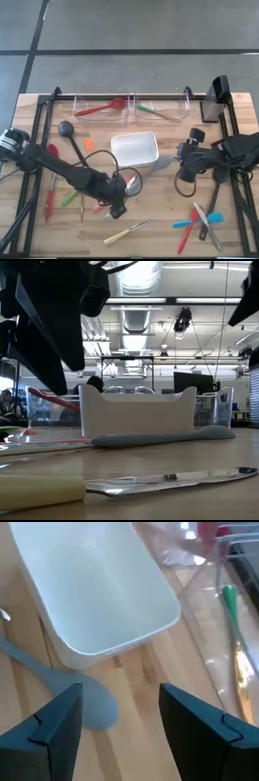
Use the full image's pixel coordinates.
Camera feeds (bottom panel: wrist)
For pointing at the white dish at column 90, row 593, the required shift in the wrist image is up.
The approach depth from the fingertips to the grey-blue spoon at column 16, row 656 is about one hundred sixty-eight millimetres.
For the fingertips to be even with the white dish at column 90, row 593, the arm must advance two hundred fifty-two millimetres.
Laterally, the grey-blue spoon at column 16, row 656 lies away from the gripper tips by one hundred thirteen millimetres left.
